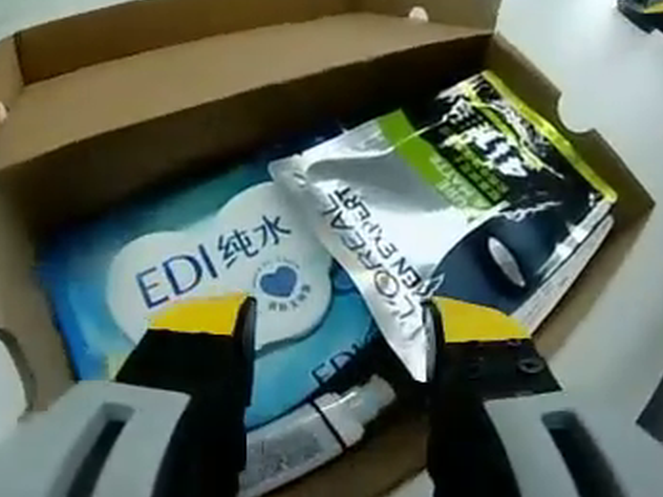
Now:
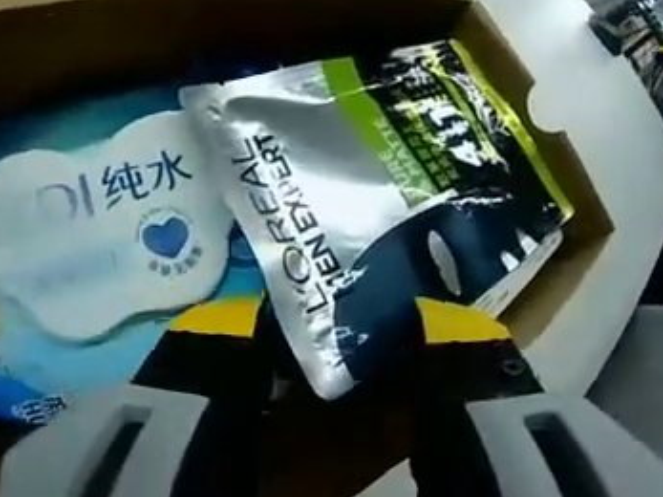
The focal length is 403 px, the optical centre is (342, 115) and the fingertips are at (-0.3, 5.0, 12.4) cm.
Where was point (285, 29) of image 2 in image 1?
[341, 98]
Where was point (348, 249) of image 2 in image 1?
[425, 265]
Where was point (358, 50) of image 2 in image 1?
[405, 101]
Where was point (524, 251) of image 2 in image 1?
[576, 239]
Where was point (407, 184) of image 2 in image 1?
[465, 204]
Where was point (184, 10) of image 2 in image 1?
[259, 101]
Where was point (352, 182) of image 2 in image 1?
[420, 212]
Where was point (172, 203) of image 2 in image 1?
[280, 255]
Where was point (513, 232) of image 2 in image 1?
[563, 225]
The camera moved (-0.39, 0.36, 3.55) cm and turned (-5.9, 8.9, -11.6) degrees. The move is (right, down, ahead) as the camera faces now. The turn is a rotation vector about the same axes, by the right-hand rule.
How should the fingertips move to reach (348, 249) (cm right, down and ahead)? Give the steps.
In image 1: (425, 265)
Lens distortion: too large to triangulate
Depth by eye ≈ 12.9 cm
Right of the camera = (x − centre x) × depth / focal length = (348 − 342) × 12.9 / 403 = 0.2 cm
Down from the camera = (y − centre y) × depth / focal length = (249 − 115) × 12.9 / 403 = 4.3 cm
Offset = (right, down, depth) − fingertips = (0.2, 4.3, 12.9) − (-0.3, 5.0, 12.4) = (0.5, -0.7, 0.5) cm
Between the fingers? yes
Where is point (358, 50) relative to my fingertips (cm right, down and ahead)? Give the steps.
In image 1: (405, 101)
Lens distortion: small
With the camera's turn undone = (405, 101) rotated by (5.9, -8.9, 11.6) degrees = (348, 66)
Parallax in y = 66 − 50 = 16 px
Pixels from centre = 66 − 115 = -49 px
Depth = (focal length × move down − pixels from centre × move ahead) / parallax = (403 × 0.36 − (-49) × 3.55) / 16 = (145.08 − (-173.95)) / 16 = 319.03 / 16 = 19.9 cm
Right of the camera = (x − centre x) × depth / focal length = (358 − 342) × 19.9 / 403 = 0.8 cm
Down from the camera = (y − centre y) × depth / focal length = (50 − 115) × 19.9 / 403 = -3.2 cm
Offset = (right, down, depth) − fingertips = (0.8, -3.2, 19.9) − (-0.3, 5.0, 12.4) = (1.1, -8.2, 7.5) cm
Between the fingers? no
